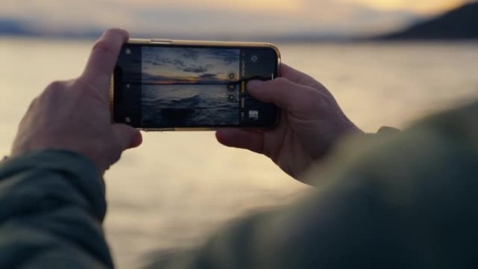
Operator: If you measured the gold phone frame with a tape, what would you get along its longest side, in cm?
Robot: 14.7 cm
Operator: The gold phone frame: how wide, in cm?
Robot: 7.7 cm
Operator: what depth is the gold phone frame at
(Unit: cm)
Robot: 116.3 cm
